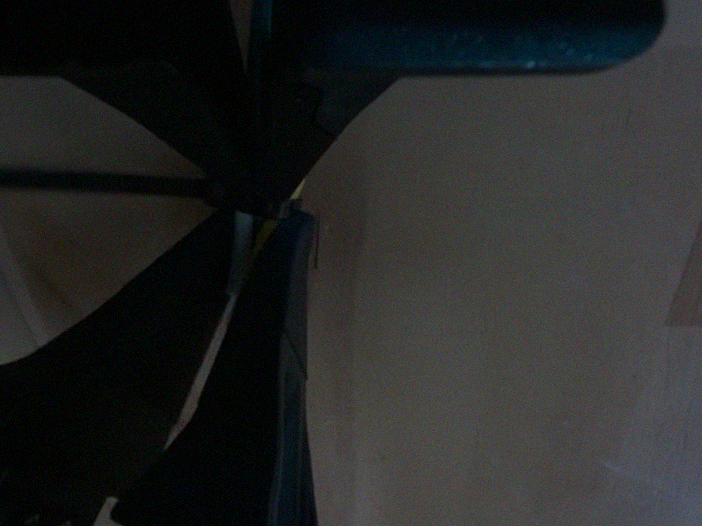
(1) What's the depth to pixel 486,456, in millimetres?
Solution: 149 mm
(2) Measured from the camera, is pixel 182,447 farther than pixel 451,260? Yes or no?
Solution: no
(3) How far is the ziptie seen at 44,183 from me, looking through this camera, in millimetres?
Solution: 117 mm
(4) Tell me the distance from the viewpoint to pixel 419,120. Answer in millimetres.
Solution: 105 mm
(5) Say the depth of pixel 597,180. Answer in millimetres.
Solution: 110 mm
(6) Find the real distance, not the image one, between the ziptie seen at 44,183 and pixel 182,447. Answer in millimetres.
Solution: 87 mm
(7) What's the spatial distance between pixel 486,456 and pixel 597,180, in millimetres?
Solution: 88 mm
